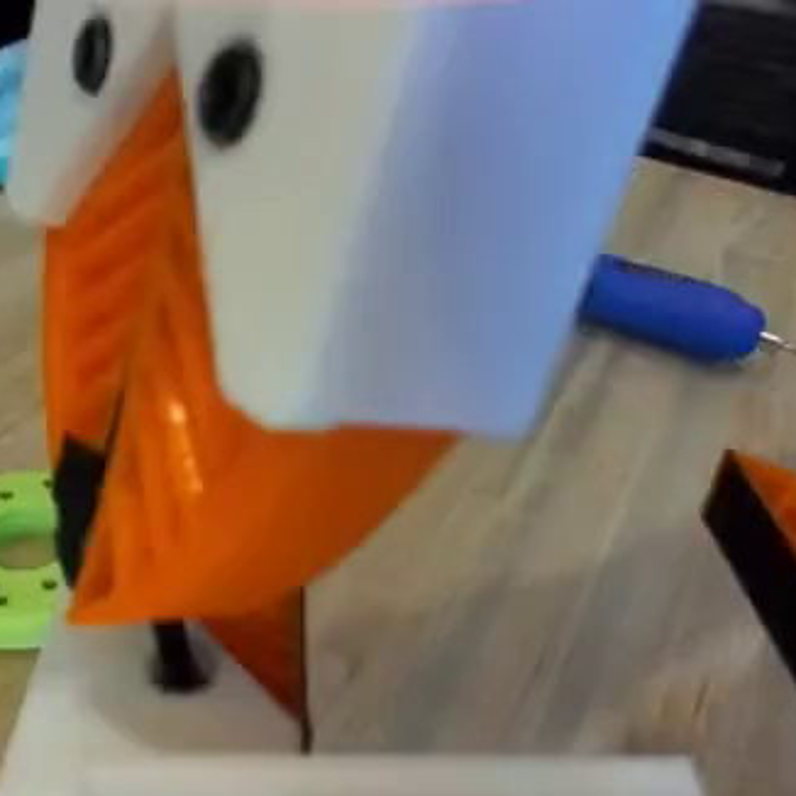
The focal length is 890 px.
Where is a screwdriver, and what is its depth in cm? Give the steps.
Position in the image: (660, 306)
Opposite edges: (680, 353), (705, 282)
Span in pixels = √((705 − 680)² + (353 − 282)²) = 75 px
Actual span ≈ 4.6 cm
Depth = focal length × actual span / span in pixels = 890 × 4.6 / 75 = 54.6 cm
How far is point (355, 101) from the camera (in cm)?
8.3
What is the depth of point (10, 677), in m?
0.332
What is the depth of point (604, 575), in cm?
40.7
